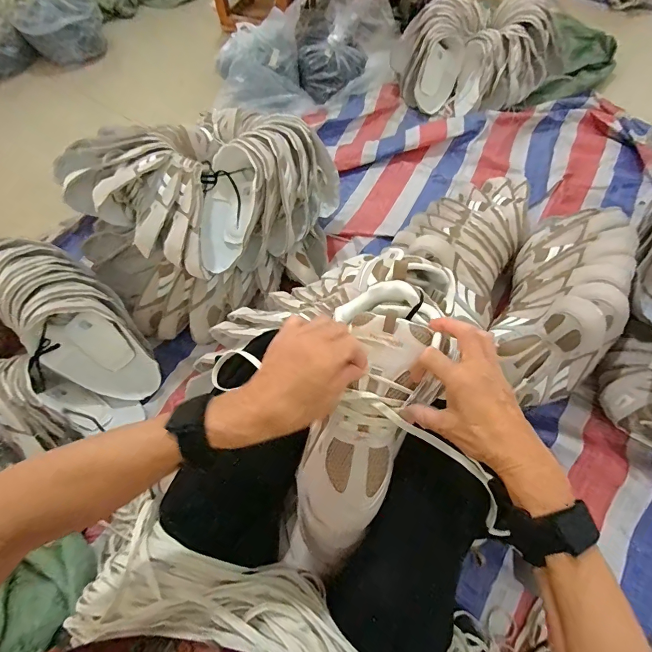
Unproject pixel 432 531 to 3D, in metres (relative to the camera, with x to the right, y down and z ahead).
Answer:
(0.178, 0.341, 0.664)

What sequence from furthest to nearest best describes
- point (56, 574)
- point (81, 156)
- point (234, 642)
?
point (81, 156), point (56, 574), point (234, 642)

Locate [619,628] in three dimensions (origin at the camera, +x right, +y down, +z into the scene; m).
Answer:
(0.179, 0.184, 0.242)

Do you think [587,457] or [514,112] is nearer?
[587,457]

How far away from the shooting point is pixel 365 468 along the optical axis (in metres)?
0.376

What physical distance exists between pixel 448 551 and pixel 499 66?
1.187m

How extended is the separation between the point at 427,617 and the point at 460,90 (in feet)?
4.235

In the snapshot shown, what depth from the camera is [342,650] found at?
0.348 metres

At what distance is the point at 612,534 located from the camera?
25.60 inches

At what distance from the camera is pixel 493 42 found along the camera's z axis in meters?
1.027

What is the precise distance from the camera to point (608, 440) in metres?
0.708

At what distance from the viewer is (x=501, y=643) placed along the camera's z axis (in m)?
0.592

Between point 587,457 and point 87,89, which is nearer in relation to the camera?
point 587,457

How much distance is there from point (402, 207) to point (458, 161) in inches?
8.24

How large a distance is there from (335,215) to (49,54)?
4.023 feet

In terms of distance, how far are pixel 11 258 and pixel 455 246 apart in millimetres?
858

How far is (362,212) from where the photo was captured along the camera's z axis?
99.7 centimetres

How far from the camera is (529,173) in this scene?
1.001 m

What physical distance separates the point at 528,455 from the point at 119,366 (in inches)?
29.52

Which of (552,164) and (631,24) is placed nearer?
(552,164)

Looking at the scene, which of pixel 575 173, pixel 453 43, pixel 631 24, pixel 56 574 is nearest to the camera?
pixel 56 574

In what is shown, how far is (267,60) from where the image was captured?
110.4cm

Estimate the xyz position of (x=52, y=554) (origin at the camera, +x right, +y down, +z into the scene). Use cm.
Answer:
(-43.6, 36.4, 64.9)
